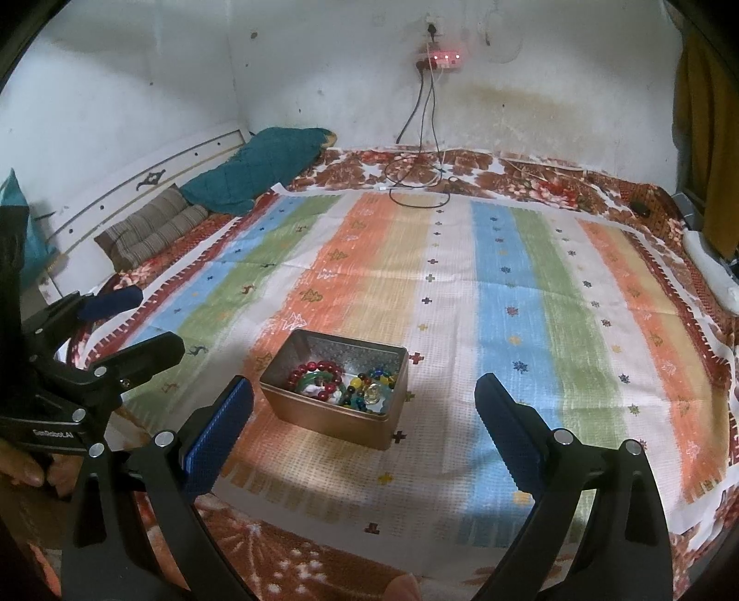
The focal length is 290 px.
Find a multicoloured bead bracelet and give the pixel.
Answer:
[365,386]

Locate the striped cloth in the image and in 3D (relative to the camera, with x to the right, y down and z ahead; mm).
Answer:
[507,300], at (229, -4, 429)

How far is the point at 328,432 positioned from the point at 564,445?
0.260 meters

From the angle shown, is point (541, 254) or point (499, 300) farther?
point (541, 254)

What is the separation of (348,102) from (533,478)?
1.286 m

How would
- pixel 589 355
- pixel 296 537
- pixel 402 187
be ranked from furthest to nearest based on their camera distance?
pixel 402 187, pixel 589 355, pixel 296 537

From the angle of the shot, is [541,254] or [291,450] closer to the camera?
[291,450]

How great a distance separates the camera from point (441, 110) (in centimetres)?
89.4

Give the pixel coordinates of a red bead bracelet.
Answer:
(316, 370)

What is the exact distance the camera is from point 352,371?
0.346 meters

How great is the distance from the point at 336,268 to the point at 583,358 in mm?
454

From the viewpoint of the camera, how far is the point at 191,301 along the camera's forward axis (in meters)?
0.497

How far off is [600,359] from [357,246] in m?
0.504

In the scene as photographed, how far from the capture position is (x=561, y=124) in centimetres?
74.3

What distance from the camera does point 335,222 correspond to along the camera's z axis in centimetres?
68.8

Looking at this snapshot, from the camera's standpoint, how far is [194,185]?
0.847 meters

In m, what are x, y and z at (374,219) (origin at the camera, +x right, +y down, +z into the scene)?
(0.016, -0.204, 0.680)

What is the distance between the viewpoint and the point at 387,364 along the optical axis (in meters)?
0.317

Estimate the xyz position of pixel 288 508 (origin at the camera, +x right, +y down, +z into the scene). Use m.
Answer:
(-0.077, 0.199, 0.215)

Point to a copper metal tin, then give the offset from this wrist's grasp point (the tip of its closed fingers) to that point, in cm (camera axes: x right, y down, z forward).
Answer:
[323,416], offset (-4.5, 7.4, 13.0)

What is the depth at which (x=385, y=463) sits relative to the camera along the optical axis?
9.97 inches
